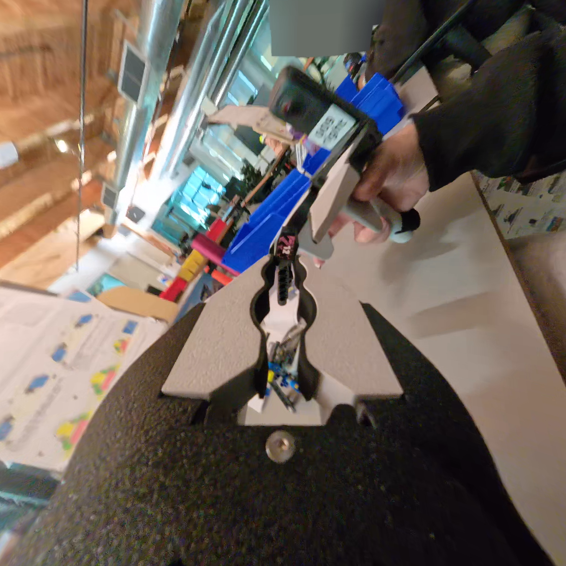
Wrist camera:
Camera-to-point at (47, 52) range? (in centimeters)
around 275 centimeters
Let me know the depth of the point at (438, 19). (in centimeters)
around 70 centimeters
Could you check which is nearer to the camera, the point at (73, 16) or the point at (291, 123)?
the point at (291, 123)
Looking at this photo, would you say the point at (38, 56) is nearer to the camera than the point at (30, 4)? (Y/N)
N
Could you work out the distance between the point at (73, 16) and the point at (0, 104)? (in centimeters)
around 133 centimeters
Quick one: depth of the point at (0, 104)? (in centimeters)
around 272 centimeters
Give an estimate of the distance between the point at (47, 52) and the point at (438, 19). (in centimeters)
around 423 centimeters
